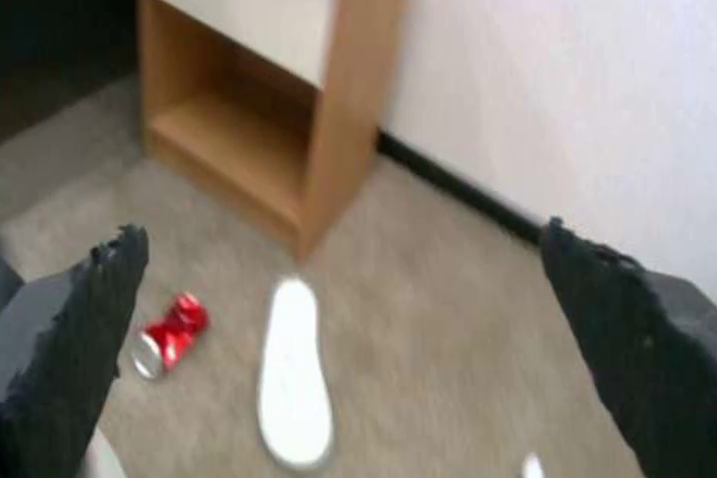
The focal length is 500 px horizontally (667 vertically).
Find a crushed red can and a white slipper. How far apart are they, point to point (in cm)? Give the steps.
Crushed red can: pixel (168, 338), depth ≈ 75.0 cm
White slipper: pixel (293, 397), depth ≈ 73.4 cm
Gap across the image ≈ 20.0 cm
Depth gap = 75.0 − 73.4 = 1.6 cm
Straight-line distance = √(gap across the image² + depth gap²) = √(20.0² + 1.6²) = 20.1 cm
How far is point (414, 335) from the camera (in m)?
0.89
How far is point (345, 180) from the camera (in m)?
1.02
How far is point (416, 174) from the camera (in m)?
1.20
